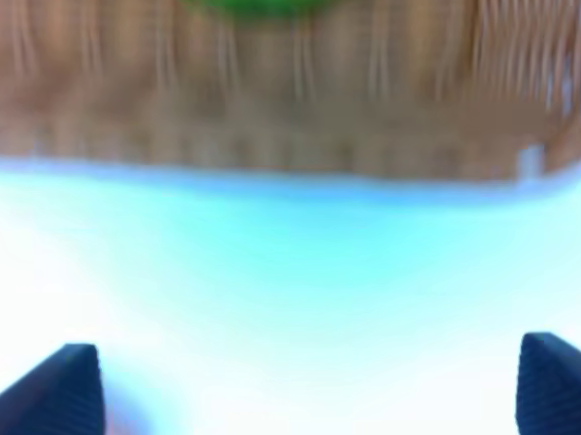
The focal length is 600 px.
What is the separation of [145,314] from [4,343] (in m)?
0.055

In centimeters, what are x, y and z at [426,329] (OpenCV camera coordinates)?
(5.2, 4.4, 23.4)

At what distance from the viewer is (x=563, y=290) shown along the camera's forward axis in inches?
9.22

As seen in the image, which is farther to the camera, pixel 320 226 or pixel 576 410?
pixel 320 226

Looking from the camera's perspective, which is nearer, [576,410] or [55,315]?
[576,410]

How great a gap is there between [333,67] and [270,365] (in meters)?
0.118

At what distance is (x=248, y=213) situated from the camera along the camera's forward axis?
0.755 ft

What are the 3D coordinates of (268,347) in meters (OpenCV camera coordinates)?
(-0.009, 0.051, 0.233)

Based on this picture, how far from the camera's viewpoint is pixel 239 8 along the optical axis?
22.6 cm

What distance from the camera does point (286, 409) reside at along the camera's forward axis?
0.769ft

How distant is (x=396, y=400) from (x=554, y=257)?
0.082m

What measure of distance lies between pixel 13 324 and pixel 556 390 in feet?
0.646

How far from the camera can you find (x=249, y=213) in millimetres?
230

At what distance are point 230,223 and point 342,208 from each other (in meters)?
0.043

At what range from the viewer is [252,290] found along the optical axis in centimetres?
23.2

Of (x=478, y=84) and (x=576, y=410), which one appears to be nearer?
(x=576, y=410)

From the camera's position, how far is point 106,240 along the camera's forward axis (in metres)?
0.230

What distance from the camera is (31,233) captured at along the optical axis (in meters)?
0.229

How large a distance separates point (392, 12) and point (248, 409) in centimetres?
16.1

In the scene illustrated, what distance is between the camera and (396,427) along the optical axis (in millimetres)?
235

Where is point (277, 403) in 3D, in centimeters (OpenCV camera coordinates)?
(-0.5, 7.2, 23.4)
